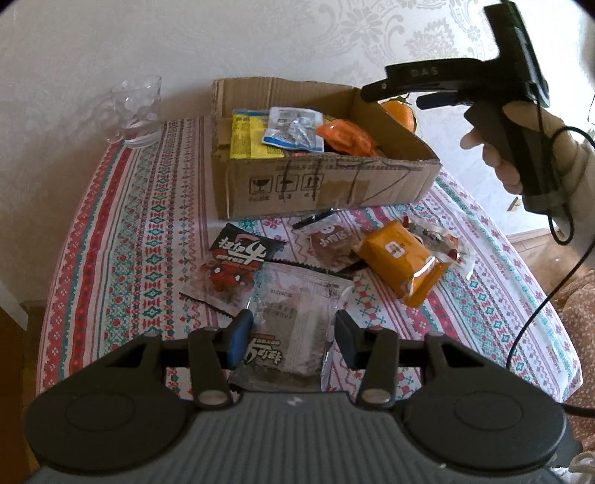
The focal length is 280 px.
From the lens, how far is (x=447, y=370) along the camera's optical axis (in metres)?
0.064

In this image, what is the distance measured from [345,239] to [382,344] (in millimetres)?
181

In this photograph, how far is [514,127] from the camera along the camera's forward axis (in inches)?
5.53

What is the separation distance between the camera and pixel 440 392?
0.184ft

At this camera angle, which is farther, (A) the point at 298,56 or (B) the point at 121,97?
(A) the point at 298,56

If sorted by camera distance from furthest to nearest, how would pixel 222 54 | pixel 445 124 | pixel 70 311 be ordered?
pixel 445 124, pixel 222 54, pixel 70 311

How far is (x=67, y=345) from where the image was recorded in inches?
6.20

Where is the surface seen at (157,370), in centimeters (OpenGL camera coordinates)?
(-4.1, -3.6, -7.0)

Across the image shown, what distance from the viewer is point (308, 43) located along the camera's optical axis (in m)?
0.369

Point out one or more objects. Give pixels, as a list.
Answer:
- clear snack pouch [297,320]

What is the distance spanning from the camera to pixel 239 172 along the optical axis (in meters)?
0.223

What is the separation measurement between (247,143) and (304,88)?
0.183 m

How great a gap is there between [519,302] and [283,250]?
0.943ft

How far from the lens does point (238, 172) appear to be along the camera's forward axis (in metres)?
0.223

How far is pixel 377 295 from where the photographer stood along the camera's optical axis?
0.234 m

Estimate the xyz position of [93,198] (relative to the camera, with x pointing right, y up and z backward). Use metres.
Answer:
(-0.243, 0.062, -0.266)

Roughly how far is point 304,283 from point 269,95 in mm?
367
